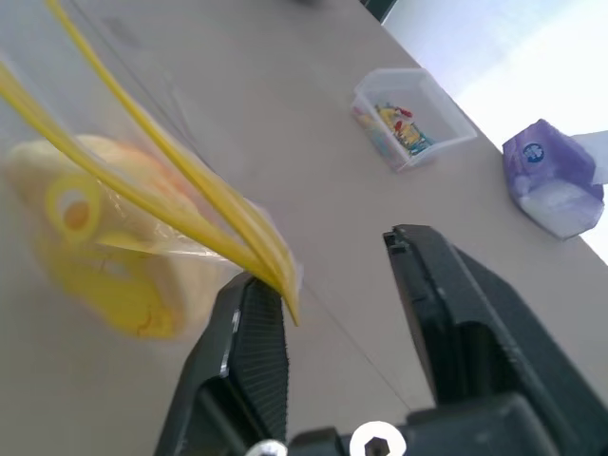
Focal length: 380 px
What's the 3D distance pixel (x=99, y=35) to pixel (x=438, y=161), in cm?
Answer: roughly 31.4 centimeters
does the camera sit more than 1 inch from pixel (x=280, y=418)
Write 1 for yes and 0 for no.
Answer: 1
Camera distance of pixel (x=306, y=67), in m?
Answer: Maybe 0.355 meters.
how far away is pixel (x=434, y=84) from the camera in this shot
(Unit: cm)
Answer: Maybe 39.4 centimeters.
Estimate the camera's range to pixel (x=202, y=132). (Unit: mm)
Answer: It's about 250 millimeters away.
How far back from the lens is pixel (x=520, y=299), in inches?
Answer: Somewhere near 2.4 inches.
